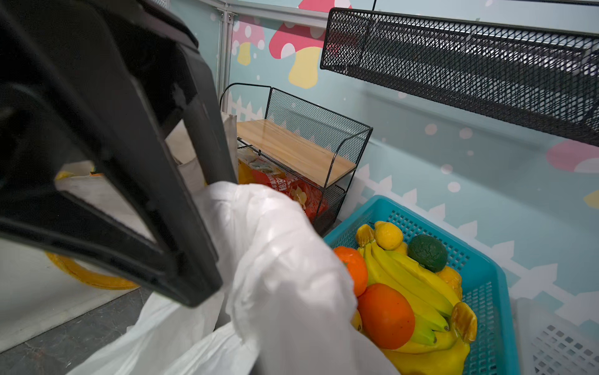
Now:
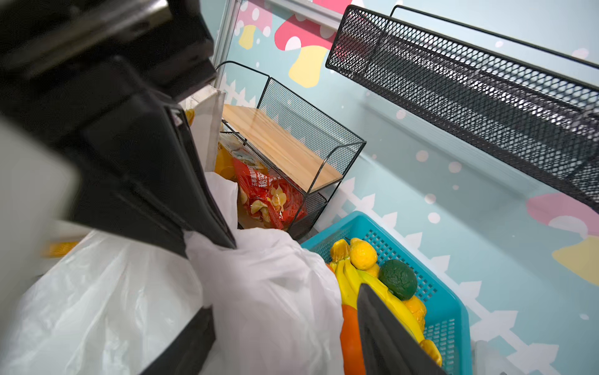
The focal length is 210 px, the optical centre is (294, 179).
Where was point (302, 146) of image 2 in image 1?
[313, 145]
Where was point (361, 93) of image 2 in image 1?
[360, 82]
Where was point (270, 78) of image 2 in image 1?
[272, 88]
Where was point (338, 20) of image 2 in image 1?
[325, 19]
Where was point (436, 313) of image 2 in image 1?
[472, 279]
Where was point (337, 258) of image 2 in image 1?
[363, 242]
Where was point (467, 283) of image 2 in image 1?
[499, 245]
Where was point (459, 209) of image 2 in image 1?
[478, 174]
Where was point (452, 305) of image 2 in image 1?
[487, 269]
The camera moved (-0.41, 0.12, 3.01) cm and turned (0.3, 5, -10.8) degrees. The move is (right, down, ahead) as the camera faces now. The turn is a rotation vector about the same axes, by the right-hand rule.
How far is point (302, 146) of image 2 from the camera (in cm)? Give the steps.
Same point in image 1: (313, 145)
Lens distortion: small
With the camera's turn undone = (313, 145) rotated by (-0.3, -5, 10.8) degrees = (301, 149)
Parallax in y = 149 - 146 = 3 px, too small to triangulate
Estimated depth ≈ 49.3 cm
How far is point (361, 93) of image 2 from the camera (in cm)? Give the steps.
Same point in image 1: (360, 82)
Lens distortion: small
With the camera's turn undone = (360, 82) rotated by (-0.3, -5, 10.8) degrees = (357, 98)
Parallax in y = 98 - 93 = 5 px, too small to triangulate
Estimated depth ≈ 49.6 cm
